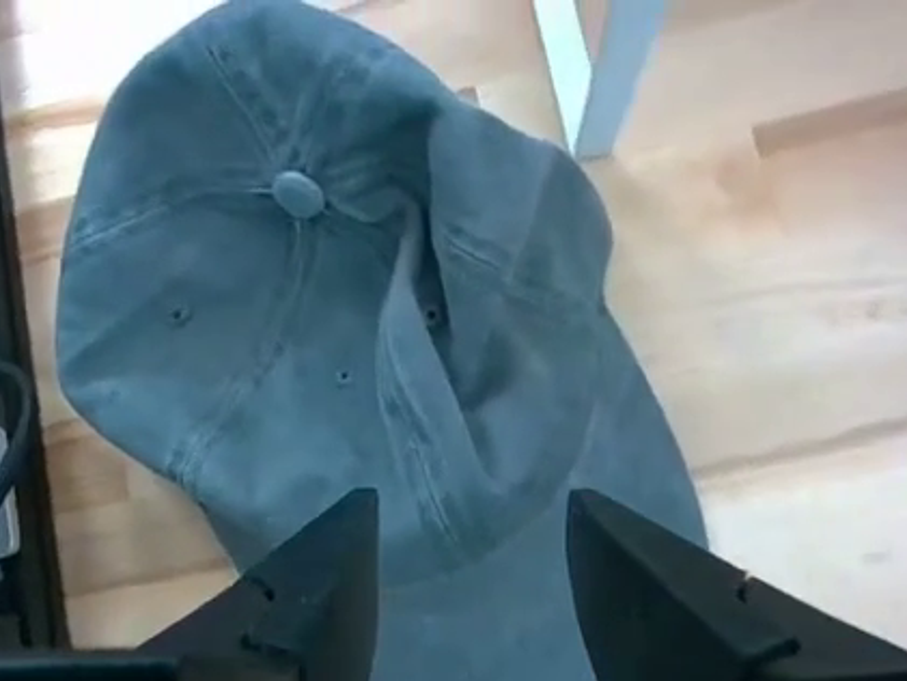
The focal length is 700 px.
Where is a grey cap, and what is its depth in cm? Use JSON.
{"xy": [319, 322], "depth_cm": 23.7}
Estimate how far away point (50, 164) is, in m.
0.31
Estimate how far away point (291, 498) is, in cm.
22.8
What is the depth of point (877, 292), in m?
0.27
